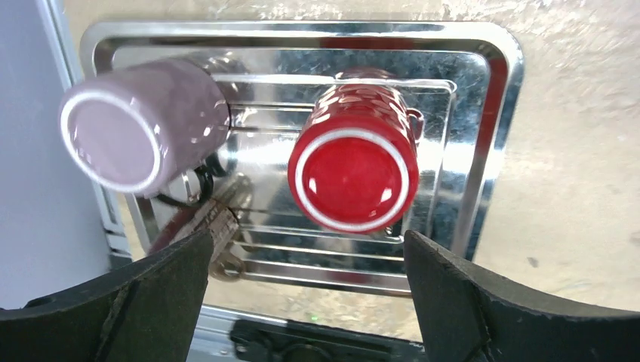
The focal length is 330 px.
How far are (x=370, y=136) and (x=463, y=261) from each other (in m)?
0.099

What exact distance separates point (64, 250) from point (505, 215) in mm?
473

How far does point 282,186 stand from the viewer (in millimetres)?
309

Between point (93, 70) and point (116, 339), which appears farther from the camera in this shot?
point (93, 70)

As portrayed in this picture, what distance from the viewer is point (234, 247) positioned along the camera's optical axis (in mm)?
351

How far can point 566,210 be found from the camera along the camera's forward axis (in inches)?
10.93

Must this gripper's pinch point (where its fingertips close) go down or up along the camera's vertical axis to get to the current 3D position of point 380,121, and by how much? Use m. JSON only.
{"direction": "up", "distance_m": 0.061}

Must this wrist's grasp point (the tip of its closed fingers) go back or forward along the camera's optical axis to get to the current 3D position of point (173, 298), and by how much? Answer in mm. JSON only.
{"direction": "back", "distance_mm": 41}

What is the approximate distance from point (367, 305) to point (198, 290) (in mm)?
272

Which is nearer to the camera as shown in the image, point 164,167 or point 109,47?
point 164,167

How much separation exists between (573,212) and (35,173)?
0.511 meters

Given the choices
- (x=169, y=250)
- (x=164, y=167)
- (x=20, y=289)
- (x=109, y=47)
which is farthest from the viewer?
(x=20, y=289)

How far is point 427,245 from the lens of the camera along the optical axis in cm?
11.9

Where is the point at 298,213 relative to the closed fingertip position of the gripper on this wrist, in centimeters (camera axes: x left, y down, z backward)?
(1.8, 0.5, -17.2)

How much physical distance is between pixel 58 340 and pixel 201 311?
39.4 centimetres

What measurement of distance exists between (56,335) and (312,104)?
0.759ft

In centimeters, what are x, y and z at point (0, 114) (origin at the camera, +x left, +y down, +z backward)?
(28.8, -6.2, -28.5)

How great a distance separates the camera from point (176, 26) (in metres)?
0.253

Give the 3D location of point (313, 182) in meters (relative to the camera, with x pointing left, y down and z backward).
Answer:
(0.007, -0.001, -0.200)

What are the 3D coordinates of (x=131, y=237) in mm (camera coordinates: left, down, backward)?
(224, 62, -372)

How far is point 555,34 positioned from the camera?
22.0 cm

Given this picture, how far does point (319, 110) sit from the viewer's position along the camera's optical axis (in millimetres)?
219

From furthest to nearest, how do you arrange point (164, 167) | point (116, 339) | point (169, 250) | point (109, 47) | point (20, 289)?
point (20, 289) > point (109, 47) > point (164, 167) > point (169, 250) > point (116, 339)

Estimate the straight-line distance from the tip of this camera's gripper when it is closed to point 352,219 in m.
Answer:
0.063

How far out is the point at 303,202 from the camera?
0.205 m

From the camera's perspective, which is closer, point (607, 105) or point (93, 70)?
point (607, 105)

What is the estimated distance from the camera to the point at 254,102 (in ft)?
0.899
